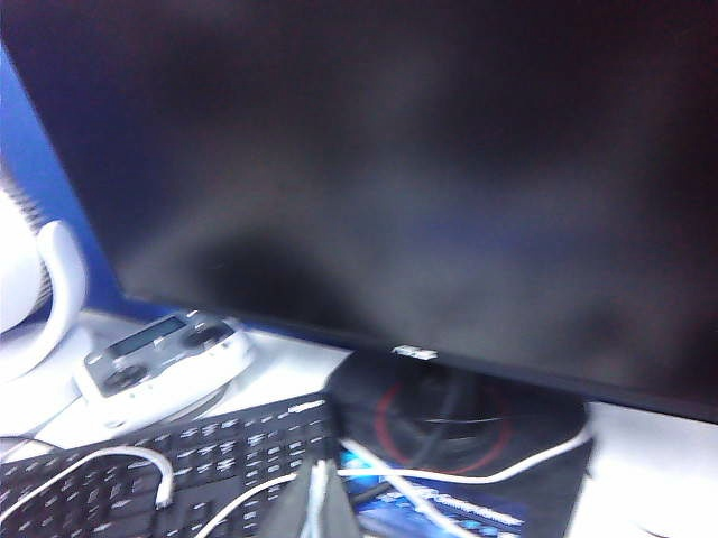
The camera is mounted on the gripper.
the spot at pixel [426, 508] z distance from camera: 415 millimeters.
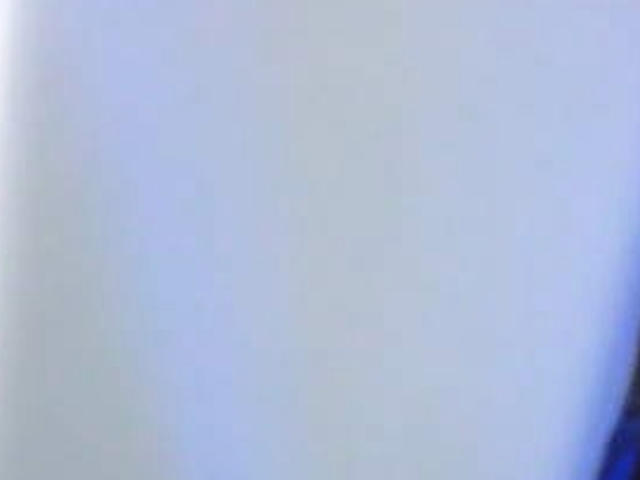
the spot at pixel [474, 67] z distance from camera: 66 millimeters.
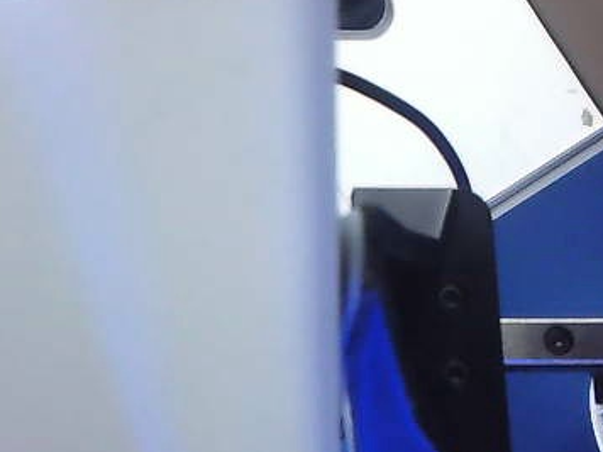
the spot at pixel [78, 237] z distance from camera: 64 millimeters.
